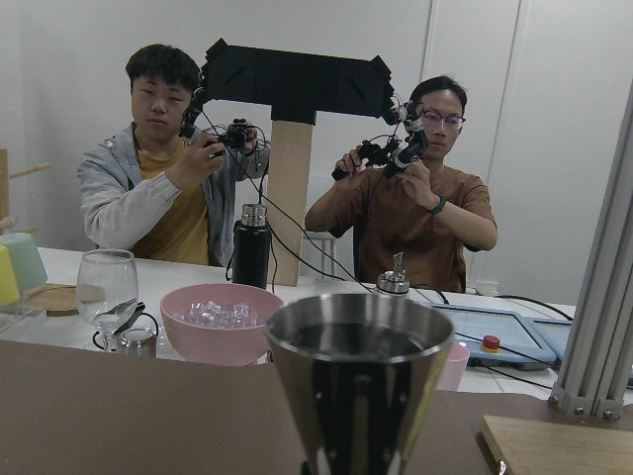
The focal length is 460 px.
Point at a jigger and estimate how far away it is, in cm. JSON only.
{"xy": [343, 371], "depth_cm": 17.1}
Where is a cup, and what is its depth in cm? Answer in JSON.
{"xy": [458, 356], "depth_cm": 69.2}
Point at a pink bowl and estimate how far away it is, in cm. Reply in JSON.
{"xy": [223, 346], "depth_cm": 64.6}
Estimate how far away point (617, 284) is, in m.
0.471
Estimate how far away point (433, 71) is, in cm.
224.6
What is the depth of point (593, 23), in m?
2.196
